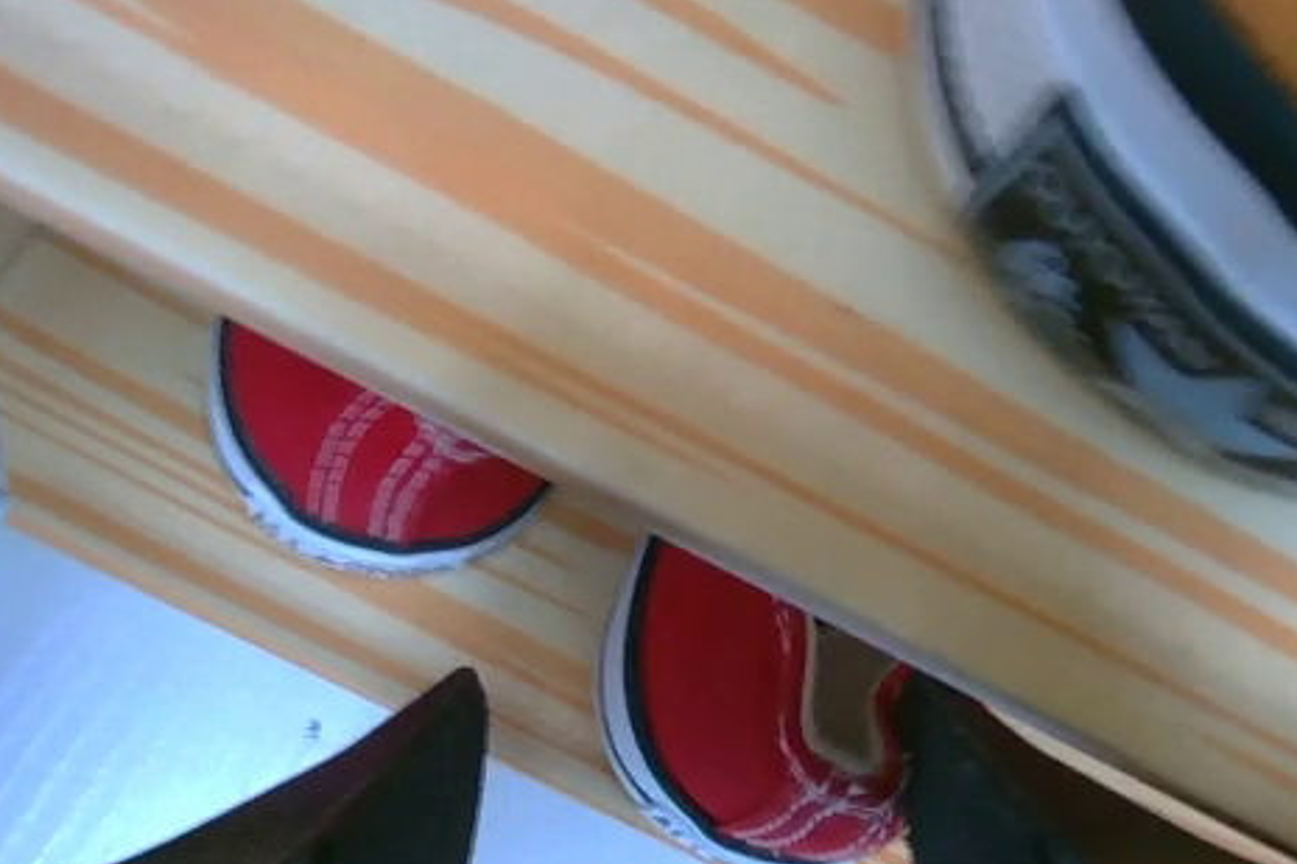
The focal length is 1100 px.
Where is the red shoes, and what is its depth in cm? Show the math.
Pixel: (359, 465)
Edges: (210, 408), (492, 549)
Size in pixels = sqrt((492 - 210)^2 + (549 - 408)^2) = 315 px
True size ≈ 5.0 cm
Depth = focal length * true size / size in pixels = 1100 * 5.0 / 315 = 17.5 cm
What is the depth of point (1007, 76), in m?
0.065
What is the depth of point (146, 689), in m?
0.197
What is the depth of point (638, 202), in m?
0.074
